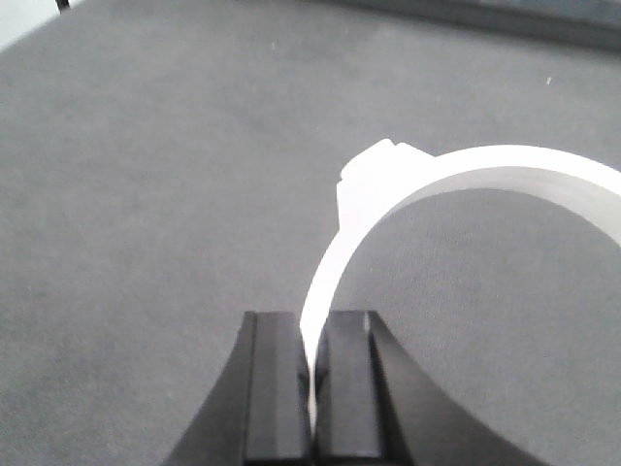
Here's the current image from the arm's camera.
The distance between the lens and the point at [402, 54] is 30 inches.
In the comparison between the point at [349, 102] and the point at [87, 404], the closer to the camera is the point at [87, 404].
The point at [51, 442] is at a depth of 14 inches.
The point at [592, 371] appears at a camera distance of 15 inches.
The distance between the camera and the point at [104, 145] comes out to 23 inches.
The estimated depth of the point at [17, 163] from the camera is 22 inches.
